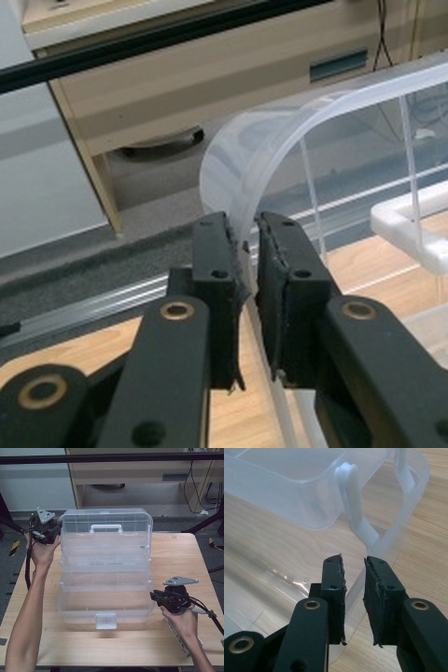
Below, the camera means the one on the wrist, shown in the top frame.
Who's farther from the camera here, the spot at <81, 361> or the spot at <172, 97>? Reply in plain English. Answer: Given the spot at <81, 361> and the spot at <172, 97>, the farther one from the lens is the spot at <172, 97>.
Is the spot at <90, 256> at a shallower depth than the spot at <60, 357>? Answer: No
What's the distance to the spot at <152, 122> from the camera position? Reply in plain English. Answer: The estimated depth of the spot at <152, 122> from the camera is 1.29 metres.
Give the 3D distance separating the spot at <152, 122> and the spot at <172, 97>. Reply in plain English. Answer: The spot at <152, 122> and the spot at <172, 97> sit about 0.10 metres from each other.
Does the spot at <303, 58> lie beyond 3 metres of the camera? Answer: No
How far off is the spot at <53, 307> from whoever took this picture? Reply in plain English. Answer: The image puts the spot at <53, 307> at a depth of 1.27 metres.
